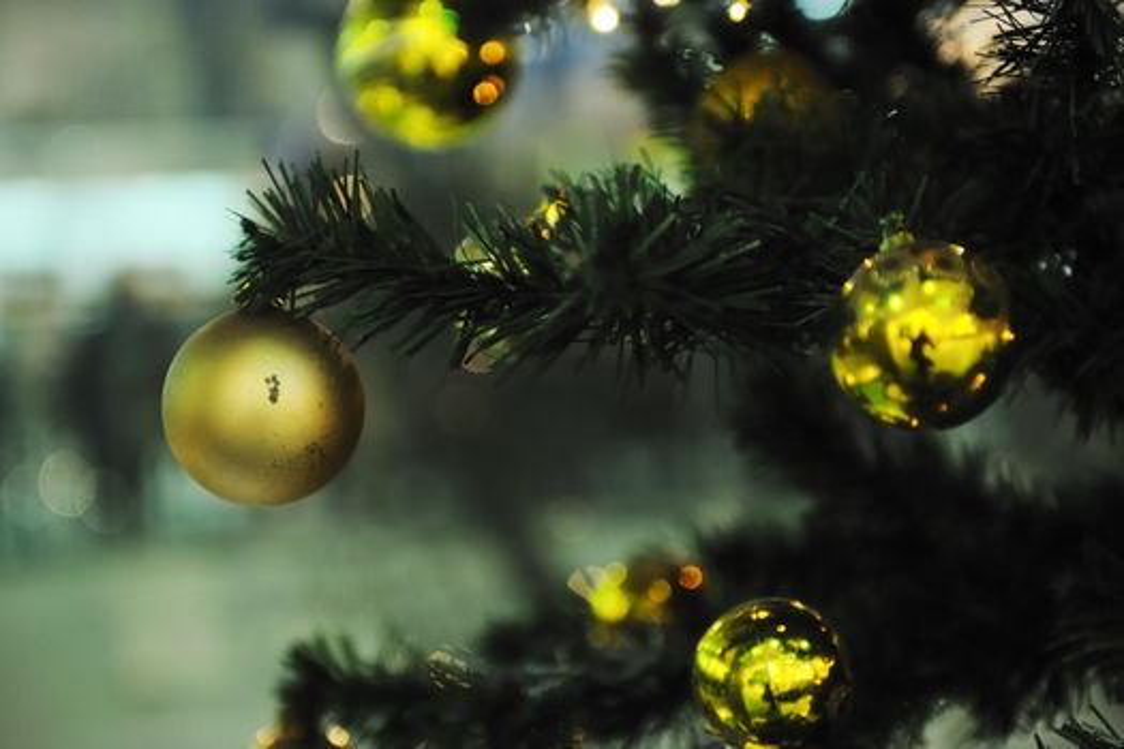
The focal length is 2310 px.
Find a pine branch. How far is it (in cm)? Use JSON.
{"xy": [527, 277], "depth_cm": 71.8}
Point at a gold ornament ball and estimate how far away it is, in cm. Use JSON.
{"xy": [262, 407], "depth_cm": 77.8}
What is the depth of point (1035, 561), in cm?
96.4
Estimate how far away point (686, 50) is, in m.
1.00
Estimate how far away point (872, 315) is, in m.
0.69
